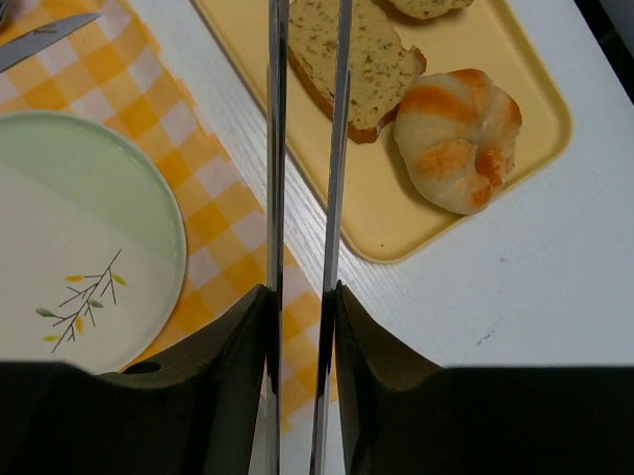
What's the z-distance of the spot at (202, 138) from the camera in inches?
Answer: 12.3 inches
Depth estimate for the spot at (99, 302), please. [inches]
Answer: 12.2 inches
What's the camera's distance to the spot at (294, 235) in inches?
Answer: 13.1 inches
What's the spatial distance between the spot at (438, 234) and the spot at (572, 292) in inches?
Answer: 5.4 inches
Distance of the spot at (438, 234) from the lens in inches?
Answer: 13.0 inches
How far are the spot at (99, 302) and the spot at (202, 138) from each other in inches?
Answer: 5.9 inches
